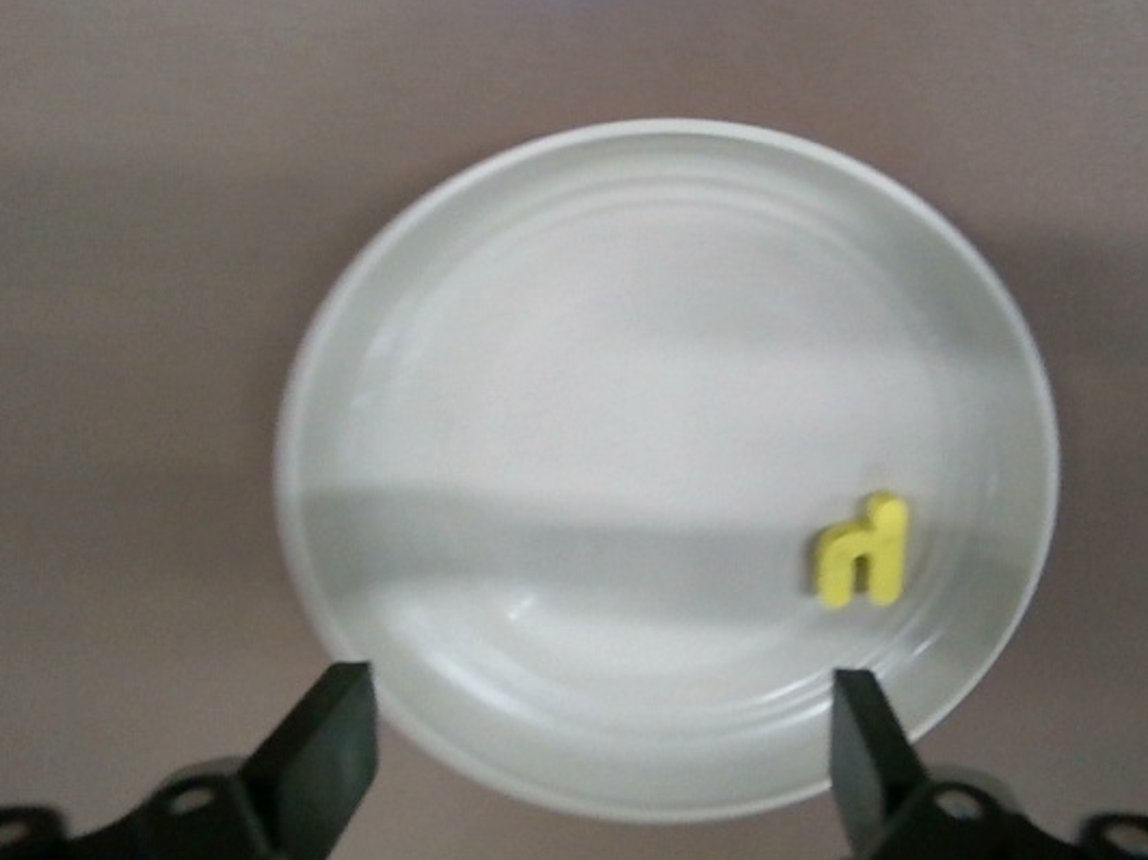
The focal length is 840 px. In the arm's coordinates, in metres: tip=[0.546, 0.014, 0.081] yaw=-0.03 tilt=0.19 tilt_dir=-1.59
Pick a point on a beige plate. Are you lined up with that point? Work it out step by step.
Beige plate: pixel (619, 364)
Spot straight below the gripper: (622, 515)
Error right in the picture ≈ 0.000 m
Error up in the picture ≈ 0.045 m
Picture right, in the arm's axes = (cos(yaw), sin(yaw)) = (cos(-0.03), sin(-0.03)) = (1.000, -0.030)
Picture up, in the arm's axes = (-sin(yaw), cos(yaw)) = (0.030, 1.000)
Move = error right × picture right + error up × picture up = 0.000 × (1.000, -0.030) + 0.045 × (0.030, 1.000) = (0.001, 0.045) m
Goal = tip + move = (0.546, 0.014) + (0.001, 0.045) = (0.547, 0.059) m
Length of the move = √(0.001² + 0.045²) = 0.045 m
Lined up (within 0.02 m)? 0.045 ≥ 0.02, so no
